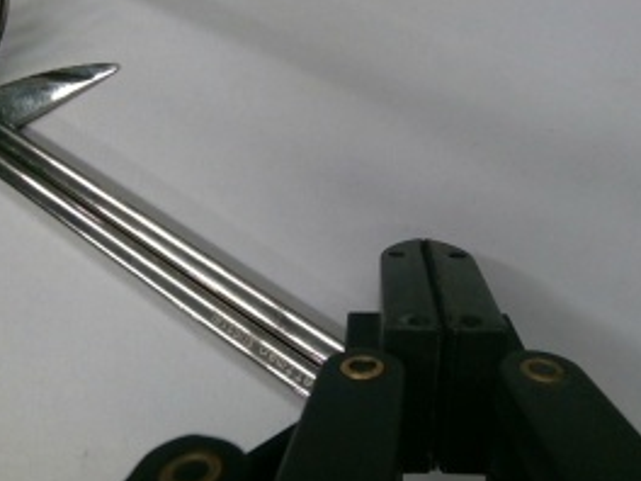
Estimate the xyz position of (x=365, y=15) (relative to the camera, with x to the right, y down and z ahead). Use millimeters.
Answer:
(12, -58, 136)

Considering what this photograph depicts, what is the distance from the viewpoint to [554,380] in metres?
0.064

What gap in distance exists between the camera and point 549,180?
11.6 centimetres

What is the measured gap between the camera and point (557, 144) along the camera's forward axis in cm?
11.8

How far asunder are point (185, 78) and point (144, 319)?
0.061 m

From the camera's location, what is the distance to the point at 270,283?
0.117 meters

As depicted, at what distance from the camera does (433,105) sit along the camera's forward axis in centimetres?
12.5

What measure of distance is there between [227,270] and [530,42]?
0.093m

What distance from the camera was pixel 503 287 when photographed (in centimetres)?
10.8

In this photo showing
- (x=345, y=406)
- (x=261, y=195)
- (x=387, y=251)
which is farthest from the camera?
(x=261, y=195)

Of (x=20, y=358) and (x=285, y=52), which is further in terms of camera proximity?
(x=285, y=52)

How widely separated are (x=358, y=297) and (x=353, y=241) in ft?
0.049

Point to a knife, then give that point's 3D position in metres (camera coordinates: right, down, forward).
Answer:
[37, 88], at (-0.071, -0.038, 0.139)

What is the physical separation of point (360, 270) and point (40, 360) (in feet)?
0.226

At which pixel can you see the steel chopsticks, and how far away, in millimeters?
[98,236], 125 millimeters

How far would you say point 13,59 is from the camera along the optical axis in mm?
143

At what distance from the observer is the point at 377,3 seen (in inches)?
5.40

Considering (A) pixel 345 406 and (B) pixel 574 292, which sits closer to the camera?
(A) pixel 345 406

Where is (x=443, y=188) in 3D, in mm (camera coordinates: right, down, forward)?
(28, -12, 118)
